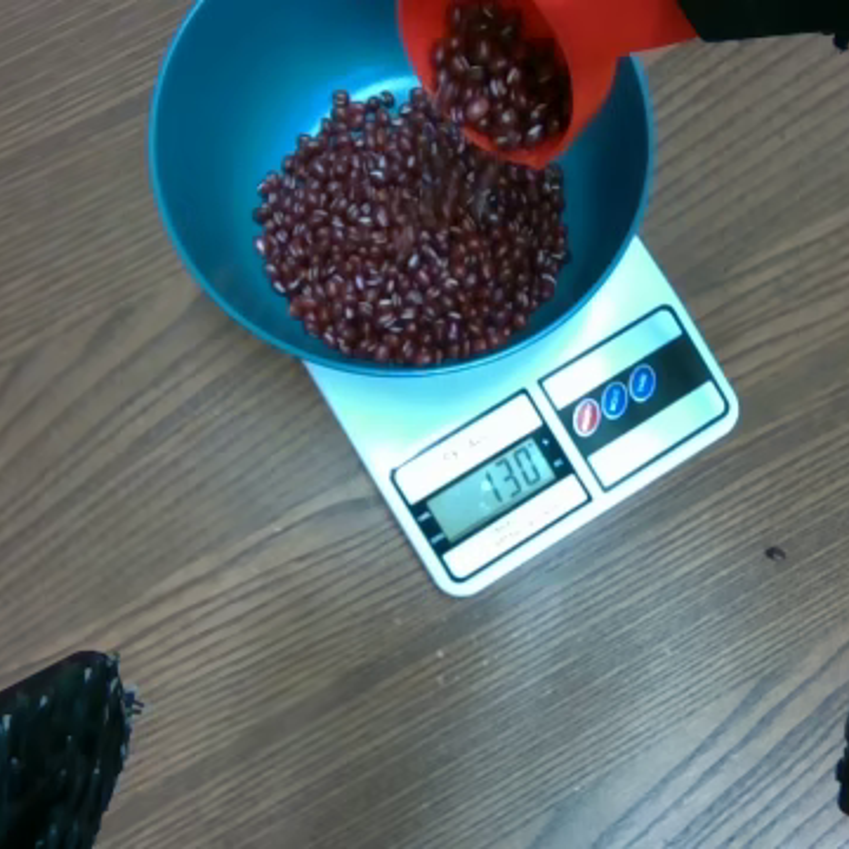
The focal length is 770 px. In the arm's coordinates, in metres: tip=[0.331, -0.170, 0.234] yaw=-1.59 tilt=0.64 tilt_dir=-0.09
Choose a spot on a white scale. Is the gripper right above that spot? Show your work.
White scale: pixel (510, 446)
Going straight down, the gripper lands at: (467, 606)
Gap right in the image ~ 0.016 m
Gap up in the image ~ 0.066 m
Image right, in the arm's axes = (cos(yaw), sin(yaw)) = (cos(-1.59), sin(-1.59)) = (-0.019, -1.000)
Image up, in the arm's axes = (-sin(yaw), cos(yaw)) = (1.000, -0.019)
Move = gap right * image right + gap up * image up = 0.016 * (-0.019, -1.000) + 0.066 * (1.000, -0.019) = (0.066, -0.017) m
New position = tip + move = (0.331, -0.170) + (0.066, -0.017) = (0.397, -0.187) m
Distance to move = sqrt(0.066**2 + (-0.017)**2) = 0.068 m
Lined up (within 0.02 m)? 0.068 >= 0.02, so no
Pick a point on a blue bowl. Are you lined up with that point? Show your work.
Blue bowl: pixel (258, 60)
Going straight down, the gripper lands at: (467, 606)
Gap right in the image ~ -0.085 m
Gap up in the image ~ 0.202 m
Image right, in the arm's axes = (cos(yaw), sin(yaw)) = (cos(-1.59), sin(-1.59)) = (-0.019, -1.000)
Image up, in the arm's axes = (-sin(yaw), cos(yaw)) = (1.000, -0.019)
Move = gap right * image right + gap up * image up = -0.085 * (-0.019, -1.000) + 0.202 * (1.000, -0.019) = (0.204, 0.081) m
New position = tip + move = (0.331, -0.170) + (0.204, 0.081) = (0.535, -0.089) m
Distance to move = sqrt(0.204**2 + 0.081**2) = 0.219 m
Lined up (within 0.02 m)? 0.219 >= 0.02, so no
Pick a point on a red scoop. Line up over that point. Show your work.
Red scoop: pixel (595, 36)
Going straight down, the gripper lands at: (467, 606)
Gap right in the image ~ 0.025 m
Gap up in the image ~ 0.142 m
Image right, in the arm's axes = (cos(yaw), sin(yaw)) = (cos(-1.59), sin(-1.59)) = (-0.019, -1.000)
Image up, in the arm's axes = (-sin(yaw), cos(yaw)) = (1.000, -0.019)
Move = gap right * image right + gap up * image up = 0.025 * (-0.019, -1.000) + 0.142 * (1.000, -0.019) = (0.142, -0.028) m
New position = tip + move = (0.331, -0.170) + (0.142, -0.028) = (0.473, -0.198) m
Distance to move = sqrt(0.142**2 + (-0.028)**2) = 0.145 m
Lined up before the move (within 0.02 m)? 0.145 >= 0.02, so no
